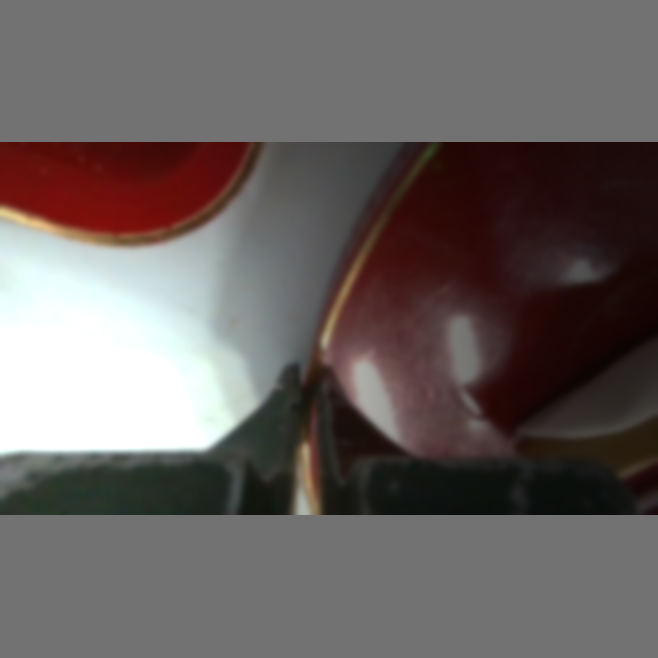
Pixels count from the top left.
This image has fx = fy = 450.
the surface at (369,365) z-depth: 15 cm.
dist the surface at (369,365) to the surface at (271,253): 5 cm.
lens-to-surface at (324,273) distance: 14 cm.
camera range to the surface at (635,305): 17 cm.
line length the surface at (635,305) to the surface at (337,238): 12 cm.
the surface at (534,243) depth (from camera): 14 cm.
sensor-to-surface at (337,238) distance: 13 cm.
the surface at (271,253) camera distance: 13 cm.
